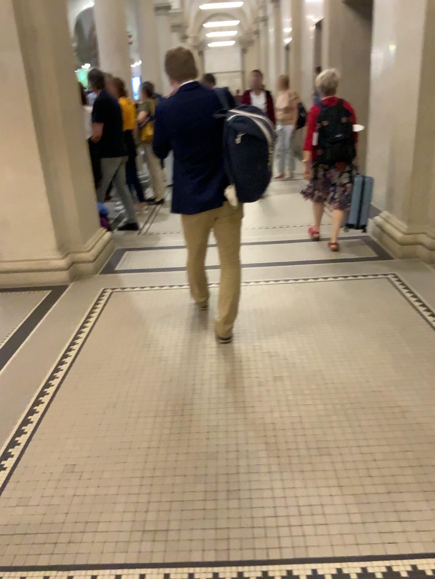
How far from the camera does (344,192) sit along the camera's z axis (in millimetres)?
4496

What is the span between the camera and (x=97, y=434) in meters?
2.27

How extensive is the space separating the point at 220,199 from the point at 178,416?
1.26 m

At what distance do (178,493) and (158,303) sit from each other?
1948 mm

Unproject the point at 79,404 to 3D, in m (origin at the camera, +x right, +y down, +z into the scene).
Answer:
(-0.72, 0.61, 2.49)

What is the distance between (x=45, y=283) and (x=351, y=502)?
3.24 meters

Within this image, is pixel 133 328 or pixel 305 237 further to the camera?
pixel 305 237

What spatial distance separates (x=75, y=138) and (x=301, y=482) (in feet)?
11.8

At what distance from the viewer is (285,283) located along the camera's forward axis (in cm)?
392

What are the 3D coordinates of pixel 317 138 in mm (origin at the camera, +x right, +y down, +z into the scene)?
(873, -1326, 4266)

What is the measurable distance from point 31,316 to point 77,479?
1.88 meters

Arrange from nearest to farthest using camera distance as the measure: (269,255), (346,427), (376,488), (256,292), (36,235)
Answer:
1. (376,488)
2. (346,427)
3. (256,292)
4. (36,235)
5. (269,255)

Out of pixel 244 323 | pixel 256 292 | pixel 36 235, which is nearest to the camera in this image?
pixel 244 323

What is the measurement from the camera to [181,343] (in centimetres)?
305

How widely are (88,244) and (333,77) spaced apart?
2.69m

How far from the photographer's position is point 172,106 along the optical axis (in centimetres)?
272

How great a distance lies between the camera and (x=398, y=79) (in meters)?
4.13

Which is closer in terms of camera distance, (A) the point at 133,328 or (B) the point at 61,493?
(B) the point at 61,493

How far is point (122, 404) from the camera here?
2473 mm

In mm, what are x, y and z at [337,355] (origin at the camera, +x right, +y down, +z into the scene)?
(694, 392, 2809)

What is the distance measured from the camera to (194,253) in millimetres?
3107

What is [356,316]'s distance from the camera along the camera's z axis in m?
3.27

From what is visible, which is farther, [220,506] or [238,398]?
[238,398]
